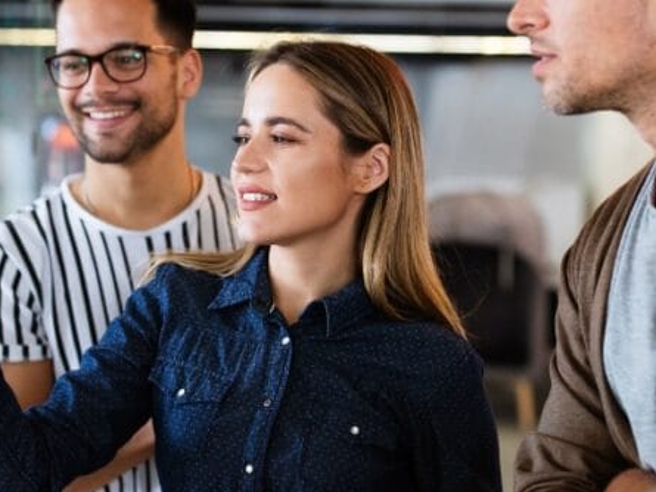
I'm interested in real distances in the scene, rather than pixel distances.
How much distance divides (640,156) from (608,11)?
5.40 m

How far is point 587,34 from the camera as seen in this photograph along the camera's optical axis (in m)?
1.51

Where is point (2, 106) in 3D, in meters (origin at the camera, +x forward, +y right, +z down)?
(4.67, -1.10, -0.47)

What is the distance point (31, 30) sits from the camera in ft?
16.1

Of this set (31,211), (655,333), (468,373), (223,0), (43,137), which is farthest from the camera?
(223,0)

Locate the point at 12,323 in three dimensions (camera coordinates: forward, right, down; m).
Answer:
(2.23, -0.51, 0.12)

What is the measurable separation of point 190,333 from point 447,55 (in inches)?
198

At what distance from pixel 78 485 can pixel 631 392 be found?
98 cm

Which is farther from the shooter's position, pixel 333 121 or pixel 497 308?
pixel 497 308

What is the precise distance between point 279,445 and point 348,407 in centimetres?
10

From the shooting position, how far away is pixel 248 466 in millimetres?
1718

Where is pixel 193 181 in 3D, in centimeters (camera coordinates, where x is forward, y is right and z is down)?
(245, -24, -11)

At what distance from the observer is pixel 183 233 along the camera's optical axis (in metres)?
2.35

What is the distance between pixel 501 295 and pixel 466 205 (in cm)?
47

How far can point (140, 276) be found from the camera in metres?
2.26

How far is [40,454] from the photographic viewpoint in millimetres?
1729

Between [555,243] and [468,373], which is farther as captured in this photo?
[555,243]

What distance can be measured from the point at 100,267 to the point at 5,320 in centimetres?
17

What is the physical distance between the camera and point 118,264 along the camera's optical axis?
7.46 feet

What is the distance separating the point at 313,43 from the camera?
190cm

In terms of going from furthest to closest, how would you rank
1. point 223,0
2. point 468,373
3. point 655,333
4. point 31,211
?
point 223,0 → point 31,211 → point 468,373 → point 655,333

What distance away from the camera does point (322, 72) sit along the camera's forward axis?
187 centimetres

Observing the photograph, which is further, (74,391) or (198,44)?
(198,44)
